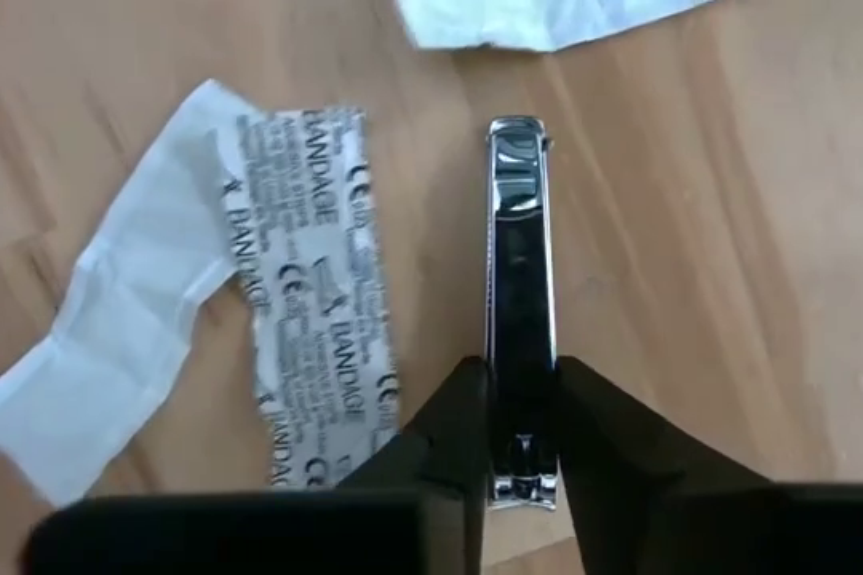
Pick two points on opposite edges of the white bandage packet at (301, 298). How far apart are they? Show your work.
Physical size ≈ 2.7 cm
Edges: (251, 305), (384, 288)
Size in the image = √((384 − 251)² + (305 − 288)²) = 134 px
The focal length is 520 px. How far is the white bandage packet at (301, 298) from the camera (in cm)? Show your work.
Depth = focal length × physical size ÷ size in the image = 520 × 2.7 ÷ 134 = 10.5 cm
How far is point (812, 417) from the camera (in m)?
0.118
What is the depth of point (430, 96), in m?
0.107
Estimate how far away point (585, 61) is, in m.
0.108
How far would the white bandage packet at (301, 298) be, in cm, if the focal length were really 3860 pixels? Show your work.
Depth = focal length × physical size ÷ size in the image = 3860 × 2.7 ÷ 134 = 77.8 cm
